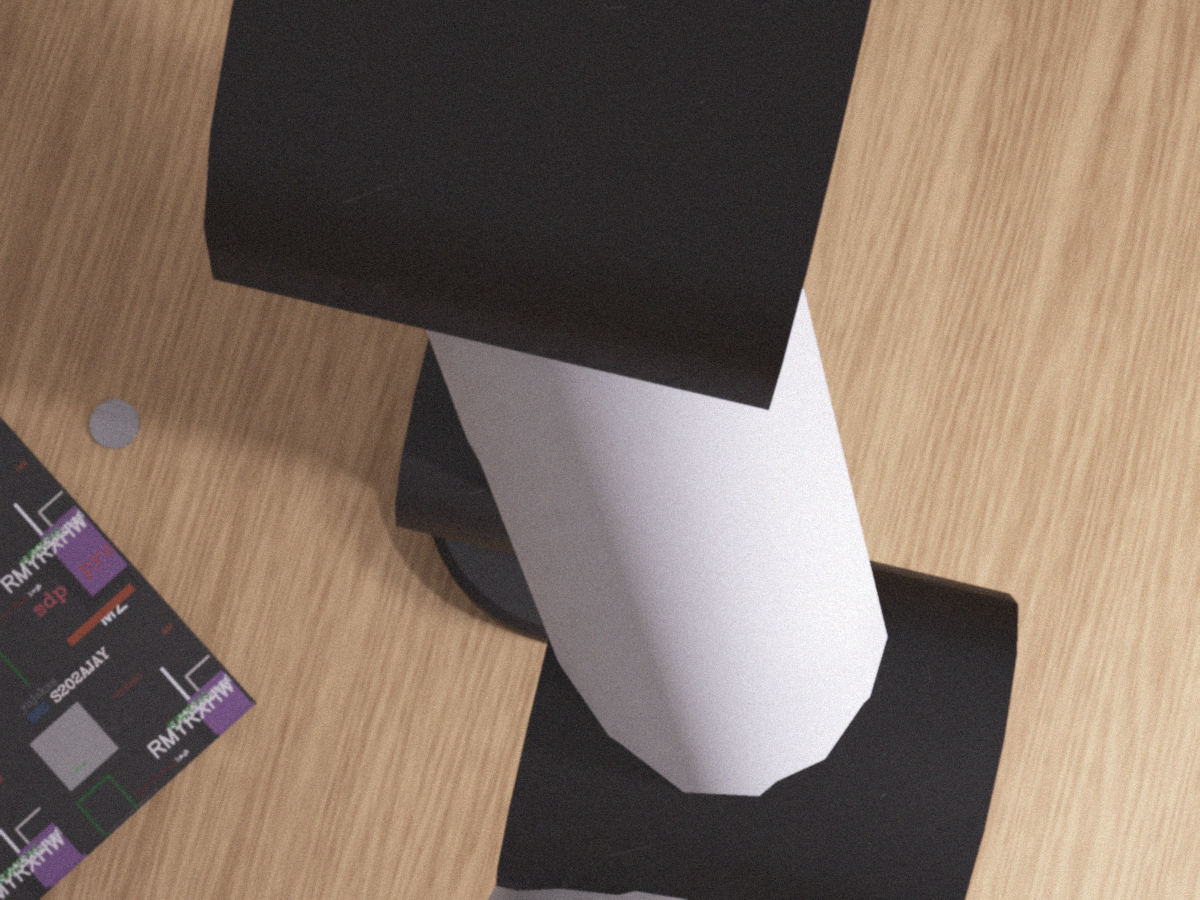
Question: Distance of the coin located at (114, 424) from the lens?
Answer: 103.2cm

Question: How far is the spot at pixel (1097, 10) from where the picture was taken?
Answer: 105.5cm

Question: between the spot at pixel (736, 229) and the spot at pixel (204, 97) which is further from camera
Answer: The spot at pixel (204, 97)

Question: I'm trying to figure out if the spot at pixel (534, 640) or the spot at pixel (434, 383) is closer to the camera. Which?
Answer: The spot at pixel (434, 383)

Question: Depth reading at the spot at pixel (848, 406)?
Answer: 103.4cm

